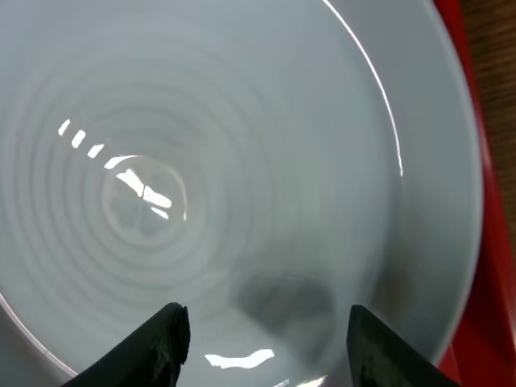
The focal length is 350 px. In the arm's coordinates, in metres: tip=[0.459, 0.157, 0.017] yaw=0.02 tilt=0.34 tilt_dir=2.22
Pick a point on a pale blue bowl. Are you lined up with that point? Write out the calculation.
Pale blue bowl: pixel (192, 184)
Spot straight below the gripper: (275, 293)
Gap right in the image ≈ -0.027 m
Gap up in the image ≈ 0.035 m
Image right, in the arm's axes = (cos(yaw), sin(yaw)) = (cos(0.02), sin(0.02)) = (1.000, 0.020)
Image up, in the arm's axes = (-sin(yaw), cos(yaw)) = (-0.020, 1.000)
Move = gap right × image right + gap up × image up = -0.027 × (1.000, 0.020) + 0.035 × (-0.020, 1.000) = (-0.028, 0.034) m
Target = tip + move = (0.459, 0.157) + (-0.028, 0.034) = (0.431, 0.191) m
Length of the move = √((-0.028)² + 0.034²) = 0.044 m
Lined up (within 0.02 m)? 0.044 ≥ 0.02, so no
